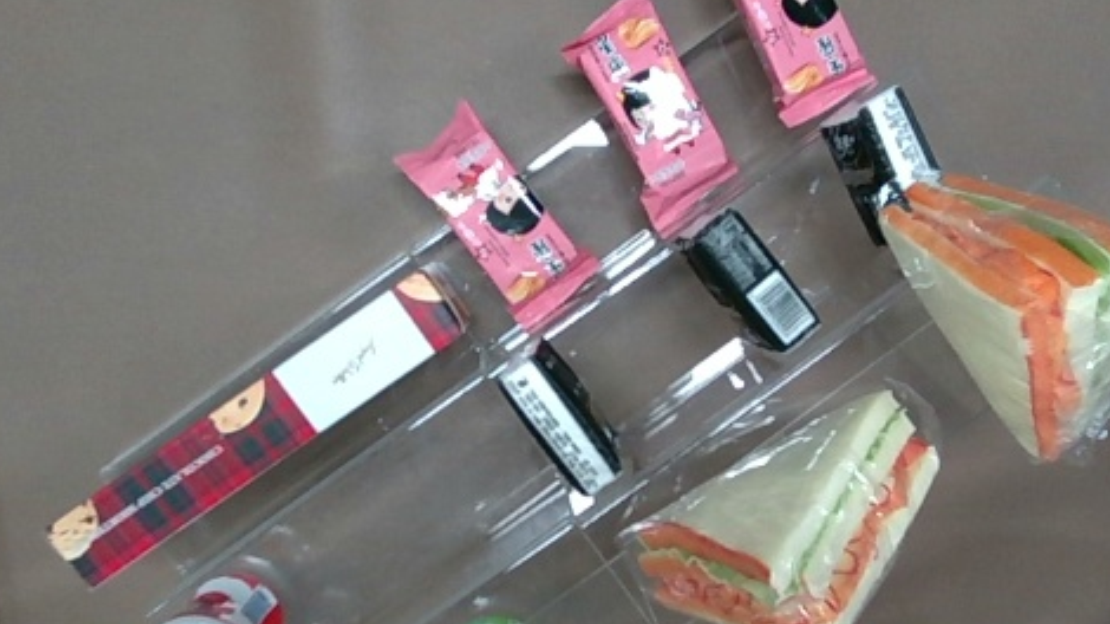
which one is shorter in length in real life, the small black packet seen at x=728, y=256 or the sandwich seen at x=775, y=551? Answer: The small black packet.
Hey, in this wrist-cam shot, is the sandwich down or up from the small black packet? Answer: Down.
Does the small black packet have to shift right or left so it's in the horizontal middle of the photo? Answer: Left.
Would the sandwich need to be nudged right or left to be horizontally centred in the image? Answer: Left.
